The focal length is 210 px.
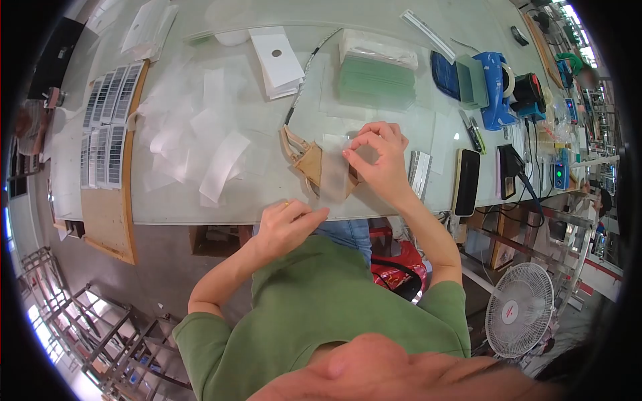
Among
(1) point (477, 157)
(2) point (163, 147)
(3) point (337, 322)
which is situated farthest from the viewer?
(1) point (477, 157)

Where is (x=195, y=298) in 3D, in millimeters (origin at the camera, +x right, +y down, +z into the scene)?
(-232, 193, 297)

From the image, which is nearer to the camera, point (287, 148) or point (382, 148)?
point (382, 148)

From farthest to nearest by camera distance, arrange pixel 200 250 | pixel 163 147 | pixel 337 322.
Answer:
1. pixel 200 250
2. pixel 163 147
3. pixel 337 322

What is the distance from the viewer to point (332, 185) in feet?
1.10

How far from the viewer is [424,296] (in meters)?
0.30

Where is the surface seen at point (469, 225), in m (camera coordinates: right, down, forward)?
(1.028, 0.199, 1.114)

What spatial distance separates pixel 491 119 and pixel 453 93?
0.14m

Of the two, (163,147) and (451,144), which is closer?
(163,147)

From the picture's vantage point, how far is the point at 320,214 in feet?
1.03

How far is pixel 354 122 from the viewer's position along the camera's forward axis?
363mm

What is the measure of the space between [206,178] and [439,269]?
474mm

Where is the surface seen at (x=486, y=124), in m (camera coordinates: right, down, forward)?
(0.444, -0.191, 0.384)

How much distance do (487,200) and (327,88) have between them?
50.9 cm

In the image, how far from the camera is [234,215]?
0.36m

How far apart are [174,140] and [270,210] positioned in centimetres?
21.9

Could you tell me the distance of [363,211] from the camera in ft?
1.27

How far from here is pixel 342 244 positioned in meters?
0.50

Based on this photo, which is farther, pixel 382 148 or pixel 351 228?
pixel 351 228

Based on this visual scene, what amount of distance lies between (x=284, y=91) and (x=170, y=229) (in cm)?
118.3

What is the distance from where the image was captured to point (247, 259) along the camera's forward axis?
320mm

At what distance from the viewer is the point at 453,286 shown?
0.840 feet

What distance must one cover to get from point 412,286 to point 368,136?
868 millimetres
